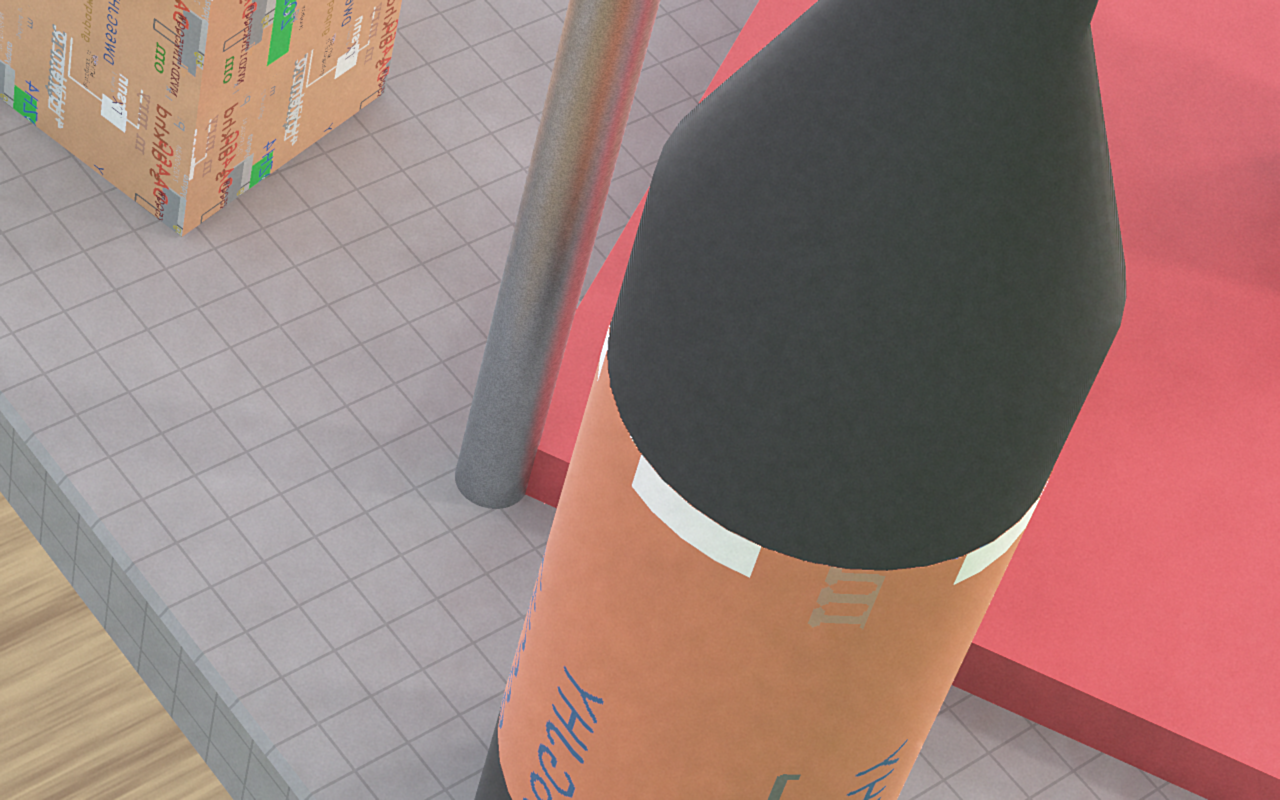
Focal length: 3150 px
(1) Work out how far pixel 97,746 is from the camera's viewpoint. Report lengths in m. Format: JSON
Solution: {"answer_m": 1.466}
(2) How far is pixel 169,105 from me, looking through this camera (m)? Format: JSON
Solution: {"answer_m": 0.682}
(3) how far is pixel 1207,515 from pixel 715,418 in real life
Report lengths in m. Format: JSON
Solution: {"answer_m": 0.246}
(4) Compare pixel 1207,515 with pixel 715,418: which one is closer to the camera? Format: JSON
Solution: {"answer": "pixel 715,418"}
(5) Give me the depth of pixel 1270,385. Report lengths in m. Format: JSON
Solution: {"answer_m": 0.723}
